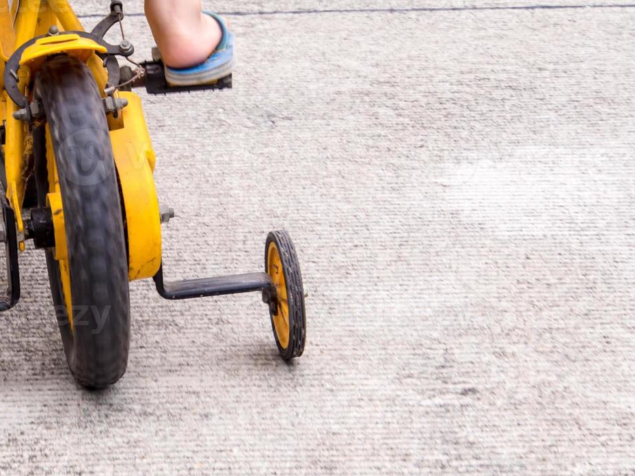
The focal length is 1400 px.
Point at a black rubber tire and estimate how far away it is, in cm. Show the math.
Location: (87, 225)
Edges: (68, 57), (104, 385)
Apparent span = √((104 − 68)² + (385 − 57)²) = 330 px
Physical span ≈ 26.4 cm
Distance from the camera = focal length × physical span ÷ apparent span = 1400 × 26.4 ÷ 330 = 112.0 cm
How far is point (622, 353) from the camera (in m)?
1.265
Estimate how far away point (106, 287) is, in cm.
112.0
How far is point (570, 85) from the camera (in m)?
1.667
